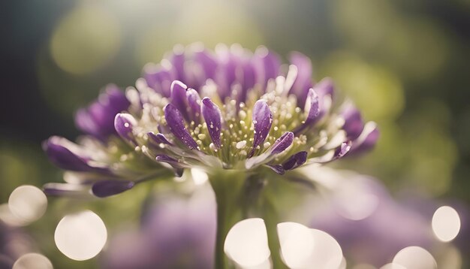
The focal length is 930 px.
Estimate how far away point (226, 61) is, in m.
0.183
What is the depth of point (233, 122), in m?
0.168
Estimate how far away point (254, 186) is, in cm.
16.5
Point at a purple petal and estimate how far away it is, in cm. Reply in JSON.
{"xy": [260, 123], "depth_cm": 15.3}
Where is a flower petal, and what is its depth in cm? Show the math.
Location: (65, 155)
Edge pixels: (44, 142), (100, 169)
Size in pixels = sqrt((100 - 44)^2 + (169 - 142)^2) = 62 px
Physical size ≈ 1.1 cm
Distance = focal length * physical size / size in pixels = 930 * 1.1 / 62 = 16.5 cm
